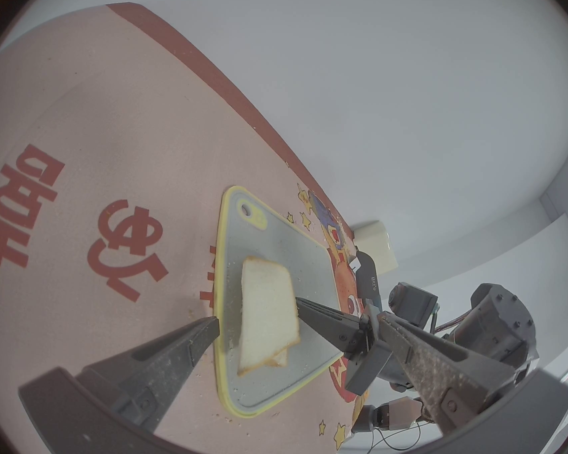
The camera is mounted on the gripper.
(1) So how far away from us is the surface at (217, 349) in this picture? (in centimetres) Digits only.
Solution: 9.3
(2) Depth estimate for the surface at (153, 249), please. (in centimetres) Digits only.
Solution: 8.9
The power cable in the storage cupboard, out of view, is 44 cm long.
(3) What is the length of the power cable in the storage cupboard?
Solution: 44 cm
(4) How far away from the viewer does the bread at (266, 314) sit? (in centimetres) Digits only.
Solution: 11.1
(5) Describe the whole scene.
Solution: A wide-angle view looks across a pinkish table surface with red characters and cartoon designs on it. Sliced bread lies on a grey cutting board with a yellow-green rim, with gripper fingers around it. Dark robotic equipment is on the right, and a plain pale wall is behind.
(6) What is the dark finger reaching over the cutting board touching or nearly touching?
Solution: It is at the edge of the sliced bread.
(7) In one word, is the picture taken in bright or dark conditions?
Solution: Bright
